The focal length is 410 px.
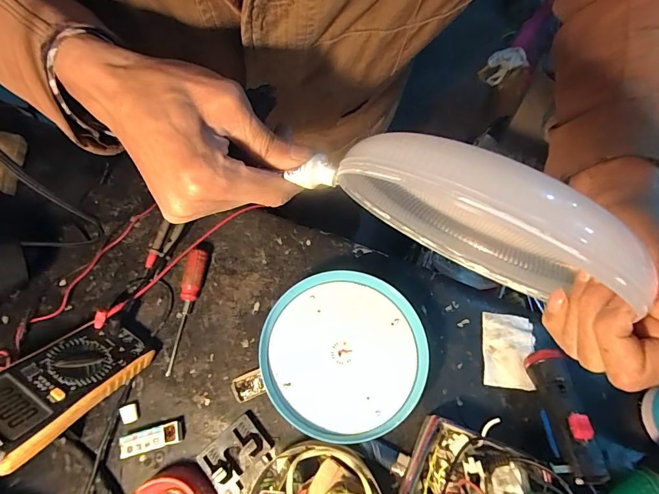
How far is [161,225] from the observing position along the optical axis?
1.809 ft

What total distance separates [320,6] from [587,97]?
0.188m

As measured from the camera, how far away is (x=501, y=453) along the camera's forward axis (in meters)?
0.420

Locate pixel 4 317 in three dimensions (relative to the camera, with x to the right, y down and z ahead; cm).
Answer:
(-40.0, 8.7, 49.9)

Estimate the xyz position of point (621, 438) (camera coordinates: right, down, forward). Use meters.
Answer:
(0.334, 0.218, 0.463)

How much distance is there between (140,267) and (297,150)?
0.369m

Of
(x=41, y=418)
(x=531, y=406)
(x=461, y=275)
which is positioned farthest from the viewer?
(x=461, y=275)

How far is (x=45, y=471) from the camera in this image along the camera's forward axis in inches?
17.32

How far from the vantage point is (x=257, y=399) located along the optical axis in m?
0.471

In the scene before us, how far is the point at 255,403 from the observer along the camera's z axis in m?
0.469

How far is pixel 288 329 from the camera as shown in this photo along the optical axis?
1.539 ft

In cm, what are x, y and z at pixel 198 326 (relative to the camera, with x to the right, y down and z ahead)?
(-16.2, 9.8, 50.3)

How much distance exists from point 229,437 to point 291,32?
1.339ft

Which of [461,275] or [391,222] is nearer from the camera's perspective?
[391,222]

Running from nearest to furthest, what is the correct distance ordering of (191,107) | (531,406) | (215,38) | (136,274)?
(191,107)
(215,38)
(531,406)
(136,274)

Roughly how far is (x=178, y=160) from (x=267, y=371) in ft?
0.938

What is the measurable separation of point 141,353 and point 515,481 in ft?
1.368

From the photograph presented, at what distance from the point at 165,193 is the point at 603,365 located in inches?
10.47

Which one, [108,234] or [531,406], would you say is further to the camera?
[108,234]

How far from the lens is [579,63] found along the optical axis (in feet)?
0.969

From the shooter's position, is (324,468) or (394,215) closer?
(394,215)

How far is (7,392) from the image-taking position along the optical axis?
37.9 centimetres

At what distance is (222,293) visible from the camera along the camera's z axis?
1.708 feet
